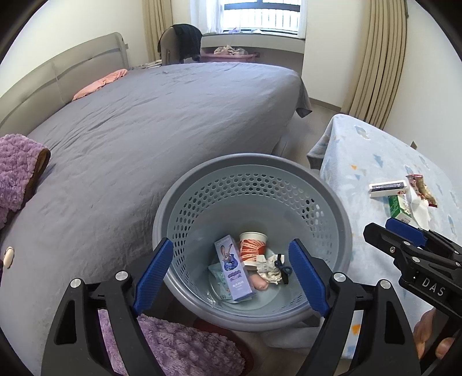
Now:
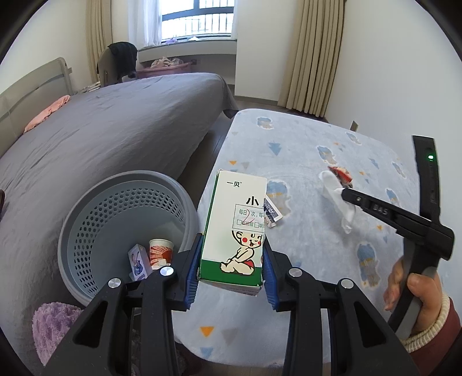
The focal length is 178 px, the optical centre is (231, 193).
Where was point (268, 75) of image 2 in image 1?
[334, 80]
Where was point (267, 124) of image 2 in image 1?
[364, 134]
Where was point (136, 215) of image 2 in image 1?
[243, 204]
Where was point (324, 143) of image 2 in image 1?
[408, 163]
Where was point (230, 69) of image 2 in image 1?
[294, 68]
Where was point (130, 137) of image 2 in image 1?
[236, 115]
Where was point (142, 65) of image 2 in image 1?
[204, 50]
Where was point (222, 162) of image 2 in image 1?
[345, 165]
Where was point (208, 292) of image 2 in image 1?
hidden
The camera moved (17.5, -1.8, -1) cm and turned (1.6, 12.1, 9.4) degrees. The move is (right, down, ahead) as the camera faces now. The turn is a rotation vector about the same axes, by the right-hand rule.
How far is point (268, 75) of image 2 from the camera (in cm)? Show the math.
Same point in image 1: (334, 80)
Lens distortion: too large to triangulate
Depth by eye ~ 159.7 cm
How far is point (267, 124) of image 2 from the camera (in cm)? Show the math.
Same point in image 1: (364, 134)
Lens distortion: too large to triangulate
Depth by eye ~ 50.5 cm
